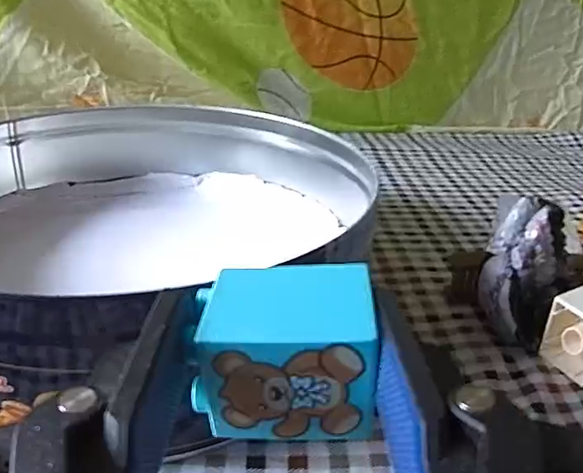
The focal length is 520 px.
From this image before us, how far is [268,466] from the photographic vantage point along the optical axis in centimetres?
16.2

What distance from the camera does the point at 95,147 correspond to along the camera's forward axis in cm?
35.9

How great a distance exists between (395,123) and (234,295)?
50.5 cm

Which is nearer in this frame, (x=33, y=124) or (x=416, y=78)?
(x=33, y=124)

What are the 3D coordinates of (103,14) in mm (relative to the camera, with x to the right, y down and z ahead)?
(-198, -229, 476)

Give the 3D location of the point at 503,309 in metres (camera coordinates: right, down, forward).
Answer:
(0.093, 0.034, 0.212)

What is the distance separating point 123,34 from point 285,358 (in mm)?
485

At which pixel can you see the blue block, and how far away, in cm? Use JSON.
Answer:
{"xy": [287, 355], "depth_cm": 10.3}

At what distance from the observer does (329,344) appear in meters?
0.101

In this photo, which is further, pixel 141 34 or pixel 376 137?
pixel 376 137

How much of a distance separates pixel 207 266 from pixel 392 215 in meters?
0.153

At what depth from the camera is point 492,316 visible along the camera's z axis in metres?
0.222

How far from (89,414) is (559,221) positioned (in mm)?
203

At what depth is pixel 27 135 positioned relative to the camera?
32.7cm

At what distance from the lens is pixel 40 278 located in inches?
9.88

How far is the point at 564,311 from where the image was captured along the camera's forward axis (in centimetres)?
20.2

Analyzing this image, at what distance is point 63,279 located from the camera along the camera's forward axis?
0.826 ft

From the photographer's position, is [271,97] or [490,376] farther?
[271,97]
